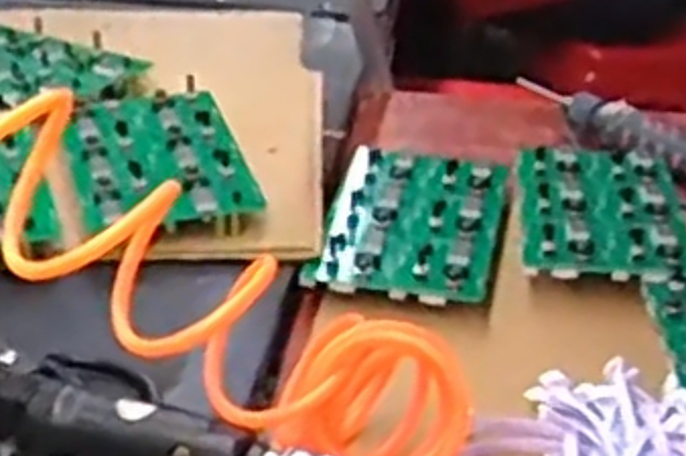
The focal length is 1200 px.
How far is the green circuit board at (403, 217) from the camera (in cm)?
93.0
